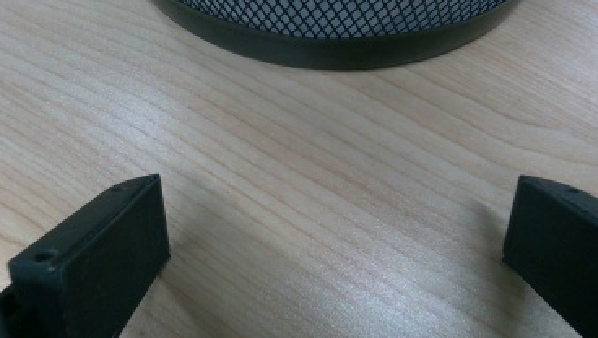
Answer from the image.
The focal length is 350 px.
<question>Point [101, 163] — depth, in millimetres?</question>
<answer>108 mm.</answer>
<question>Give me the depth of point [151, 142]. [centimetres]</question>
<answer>11.1 cm.</answer>
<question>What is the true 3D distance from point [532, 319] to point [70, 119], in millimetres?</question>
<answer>147 mm.</answer>
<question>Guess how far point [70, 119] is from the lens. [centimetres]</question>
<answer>11.6 cm.</answer>
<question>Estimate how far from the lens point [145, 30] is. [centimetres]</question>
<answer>13.3 cm.</answer>
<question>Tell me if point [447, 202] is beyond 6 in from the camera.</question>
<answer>No.</answer>
